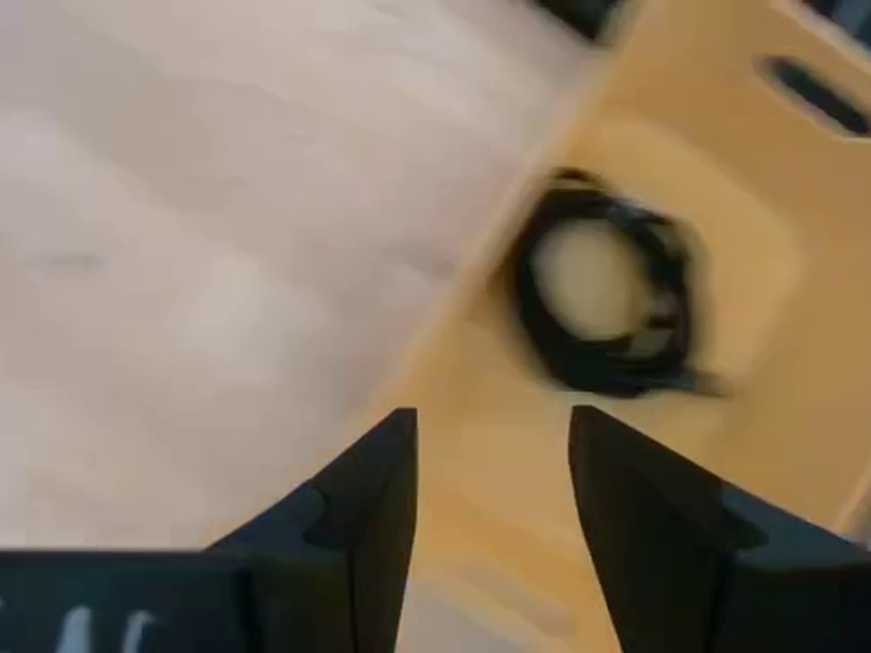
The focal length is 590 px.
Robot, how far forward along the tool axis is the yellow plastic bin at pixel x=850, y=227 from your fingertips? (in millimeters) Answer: Still 123 millimeters.
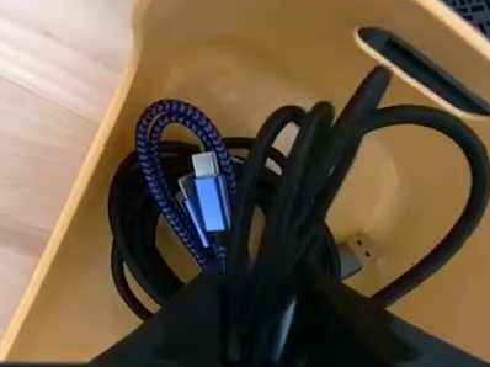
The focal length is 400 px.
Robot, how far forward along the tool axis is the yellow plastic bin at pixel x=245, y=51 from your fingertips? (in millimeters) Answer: Still 49 millimeters.
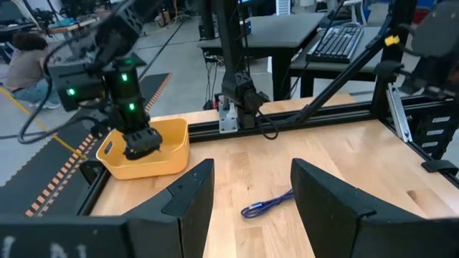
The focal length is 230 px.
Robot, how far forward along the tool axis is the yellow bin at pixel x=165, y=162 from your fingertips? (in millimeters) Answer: Still 366 millimeters.
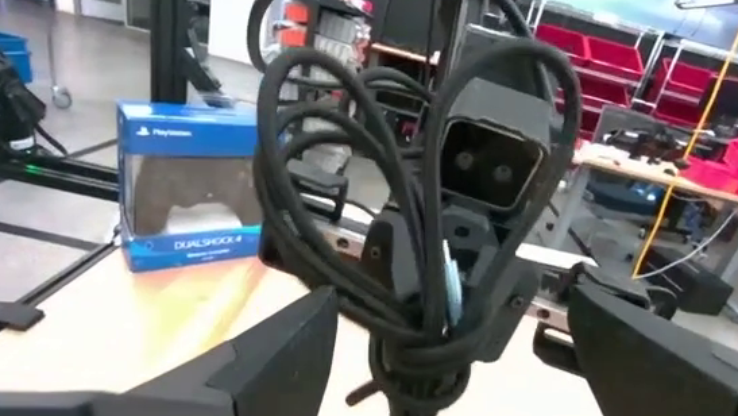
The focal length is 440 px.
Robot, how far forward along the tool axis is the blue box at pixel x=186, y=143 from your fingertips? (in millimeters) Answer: Still 370 millimeters.
